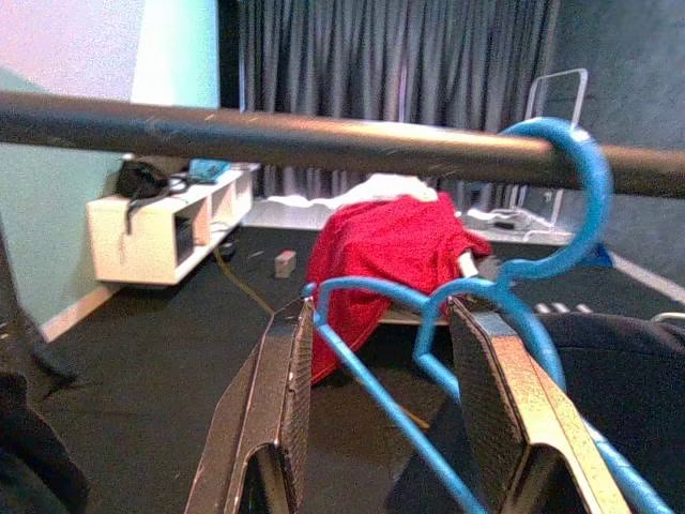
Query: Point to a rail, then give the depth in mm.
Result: column 269, row 133, 143 millimetres
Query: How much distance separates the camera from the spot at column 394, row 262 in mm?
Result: 1358 millimetres
